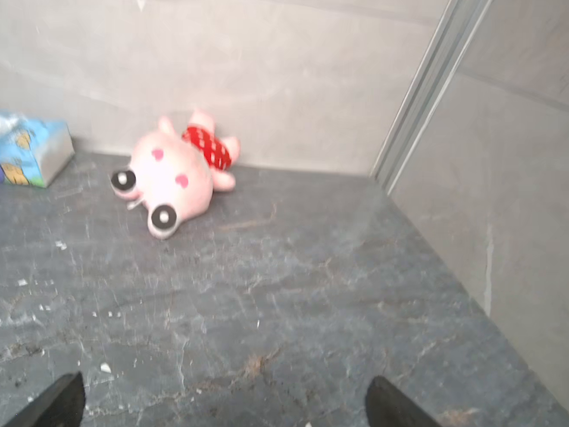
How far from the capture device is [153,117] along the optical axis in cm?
45.4

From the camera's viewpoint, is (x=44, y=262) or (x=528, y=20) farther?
(x=528, y=20)

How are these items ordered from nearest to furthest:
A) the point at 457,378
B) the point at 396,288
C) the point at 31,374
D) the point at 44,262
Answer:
the point at 31,374 → the point at 44,262 → the point at 457,378 → the point at 396,288

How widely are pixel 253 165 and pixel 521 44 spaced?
38.0 centimetres

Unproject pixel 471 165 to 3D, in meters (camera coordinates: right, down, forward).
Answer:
(0.254, -0.062, 0.474)

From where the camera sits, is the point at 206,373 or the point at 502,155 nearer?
the point at 206,373

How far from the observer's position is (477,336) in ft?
1.108

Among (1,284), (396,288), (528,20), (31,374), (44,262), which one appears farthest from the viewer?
(528,20)

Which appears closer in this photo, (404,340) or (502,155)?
(404,340)

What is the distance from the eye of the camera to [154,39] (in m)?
0.399

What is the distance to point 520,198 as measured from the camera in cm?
41.5

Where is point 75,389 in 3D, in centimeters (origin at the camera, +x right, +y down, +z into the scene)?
(-6.6, 5.3, 7.9)

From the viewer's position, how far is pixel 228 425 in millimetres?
200

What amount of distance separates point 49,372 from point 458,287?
43.1cm

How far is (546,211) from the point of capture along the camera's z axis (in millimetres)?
389

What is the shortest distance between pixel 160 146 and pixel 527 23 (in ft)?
1.521

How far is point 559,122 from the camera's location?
1.270 feet

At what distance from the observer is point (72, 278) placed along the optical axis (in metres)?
0.248

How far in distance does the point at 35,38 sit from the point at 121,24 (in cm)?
12.5

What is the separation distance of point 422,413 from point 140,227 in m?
0.324

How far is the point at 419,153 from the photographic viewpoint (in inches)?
22.16

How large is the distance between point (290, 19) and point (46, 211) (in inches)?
16.26

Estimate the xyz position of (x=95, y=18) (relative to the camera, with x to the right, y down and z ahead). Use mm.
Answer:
(-263, -255, 365)
